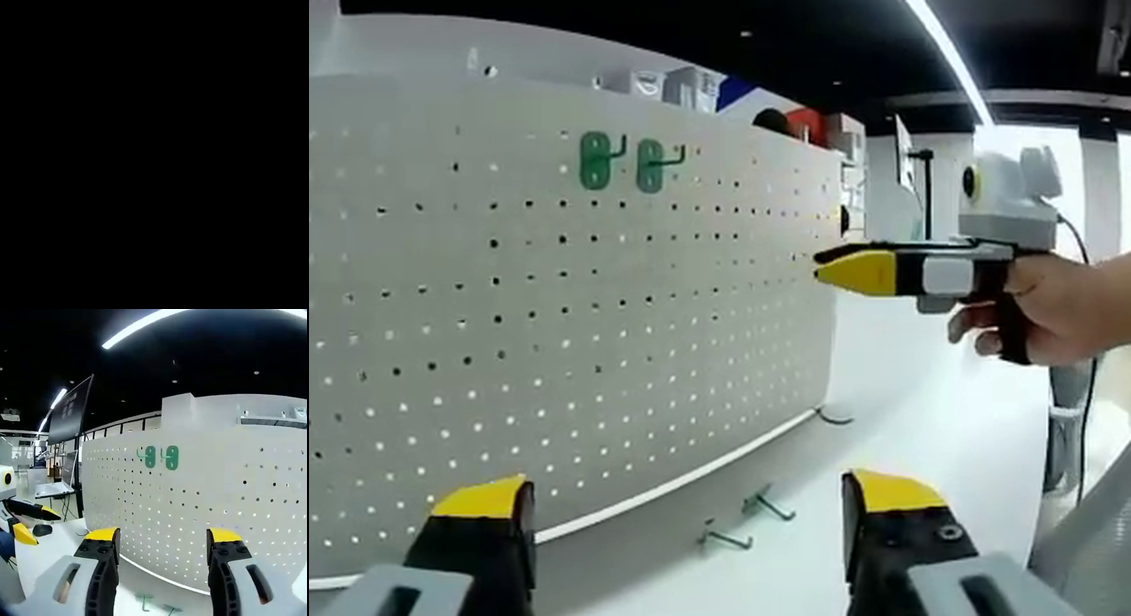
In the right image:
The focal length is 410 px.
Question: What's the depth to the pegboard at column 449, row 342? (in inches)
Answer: 8.8in

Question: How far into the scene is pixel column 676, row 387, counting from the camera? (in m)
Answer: 0.377m

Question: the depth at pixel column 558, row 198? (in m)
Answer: 0.263m

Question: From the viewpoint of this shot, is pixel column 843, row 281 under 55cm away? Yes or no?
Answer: yes

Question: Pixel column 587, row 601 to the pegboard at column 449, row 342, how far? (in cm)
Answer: 21.6cm

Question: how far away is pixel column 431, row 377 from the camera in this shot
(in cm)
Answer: 21.7cm

